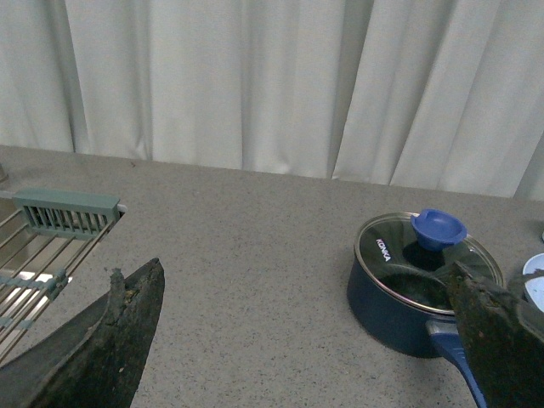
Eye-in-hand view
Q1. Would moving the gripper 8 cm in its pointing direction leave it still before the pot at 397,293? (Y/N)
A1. Y

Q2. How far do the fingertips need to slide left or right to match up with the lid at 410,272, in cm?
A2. right: 14.3 cm

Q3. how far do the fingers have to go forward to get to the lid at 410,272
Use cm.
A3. about 20.7 cm

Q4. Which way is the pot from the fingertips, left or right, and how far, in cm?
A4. right: 12.0 cm

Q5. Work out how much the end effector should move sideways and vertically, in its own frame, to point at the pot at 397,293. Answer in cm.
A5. right: 12.0 cm; down: 18.3 cm

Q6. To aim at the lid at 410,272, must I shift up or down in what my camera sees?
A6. down

